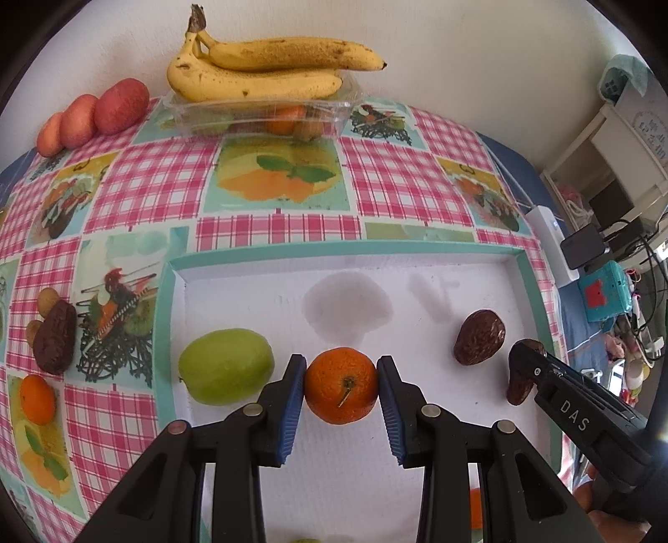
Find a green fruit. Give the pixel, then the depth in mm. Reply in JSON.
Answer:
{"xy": [225, 366], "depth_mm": 105}

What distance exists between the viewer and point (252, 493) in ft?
0.142

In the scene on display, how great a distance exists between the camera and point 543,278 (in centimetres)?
23.2

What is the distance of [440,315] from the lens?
180 mm

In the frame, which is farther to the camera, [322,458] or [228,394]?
[322,458]

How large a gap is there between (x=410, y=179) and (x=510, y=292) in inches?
5.80

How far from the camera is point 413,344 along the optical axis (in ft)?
0.551

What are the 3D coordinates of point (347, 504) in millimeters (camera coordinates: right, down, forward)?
(6, 132, 121)

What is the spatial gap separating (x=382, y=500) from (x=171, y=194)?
27.2 cm

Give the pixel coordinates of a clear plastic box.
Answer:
(262, 114)

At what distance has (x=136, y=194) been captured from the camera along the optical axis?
15.6 cm

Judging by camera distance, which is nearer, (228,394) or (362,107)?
(228,394)

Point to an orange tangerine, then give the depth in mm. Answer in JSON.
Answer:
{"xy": [340, 385], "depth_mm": 100}

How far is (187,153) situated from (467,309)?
287 mm

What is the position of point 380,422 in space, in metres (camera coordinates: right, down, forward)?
(0.026, 0.080, 0.145)

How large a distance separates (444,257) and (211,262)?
0.542ft

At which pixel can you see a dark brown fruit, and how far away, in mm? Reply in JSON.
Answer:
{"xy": [479, 336], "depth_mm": 154}

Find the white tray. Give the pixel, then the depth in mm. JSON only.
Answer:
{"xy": [417, 267], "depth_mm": 190}

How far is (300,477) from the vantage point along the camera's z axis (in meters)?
0.123

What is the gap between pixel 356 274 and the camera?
17.6cm

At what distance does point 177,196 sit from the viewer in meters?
0.163

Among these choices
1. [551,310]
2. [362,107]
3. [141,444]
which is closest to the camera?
[141,444]
